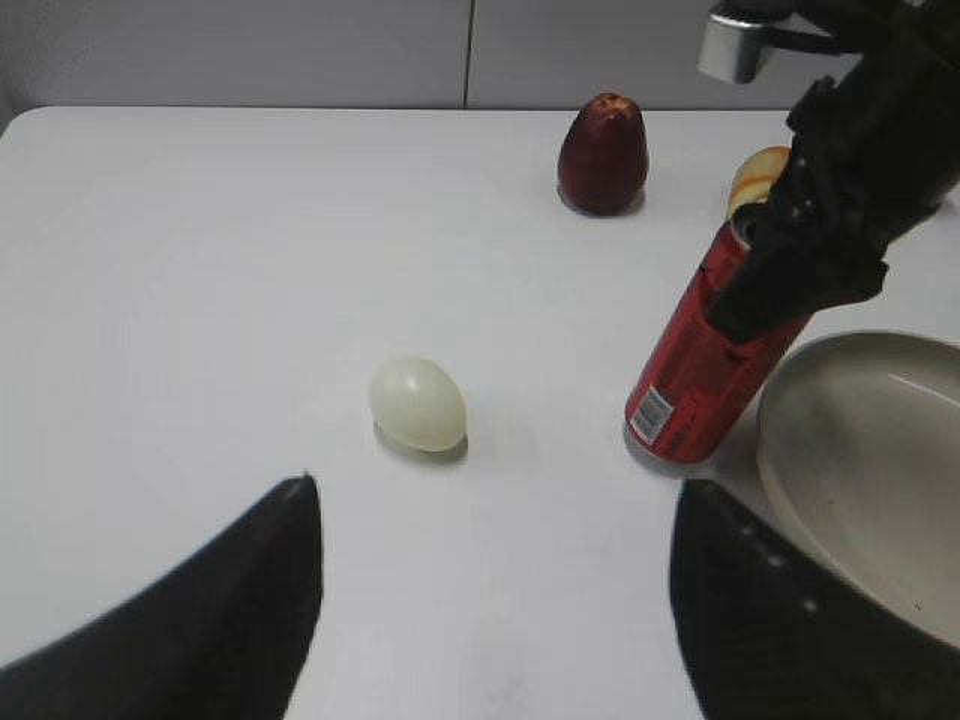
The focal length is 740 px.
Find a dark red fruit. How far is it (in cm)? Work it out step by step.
Position in the image: (603, 153)
Edge pixels: (603, 93), (603, 216)
Size in pixels = 216 - 93 = 123 px
Physical size ≈ 8.7 cm
Depth = focal length × physical size / size in pixels = 740 × 8.7 / 123 = 52.3 cm
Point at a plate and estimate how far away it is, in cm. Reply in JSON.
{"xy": [870, 450], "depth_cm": 40.0}
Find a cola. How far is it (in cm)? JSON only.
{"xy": [696, 360], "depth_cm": 33.8}
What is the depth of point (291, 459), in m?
0.38
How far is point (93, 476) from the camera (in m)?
0.37
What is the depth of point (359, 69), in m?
0.62
